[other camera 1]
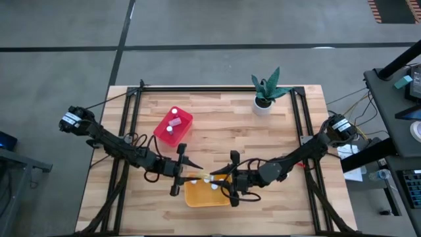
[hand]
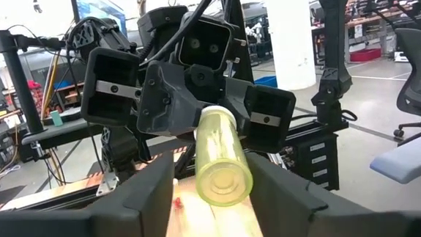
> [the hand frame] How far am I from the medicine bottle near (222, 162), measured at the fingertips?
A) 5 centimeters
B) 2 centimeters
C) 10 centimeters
B)
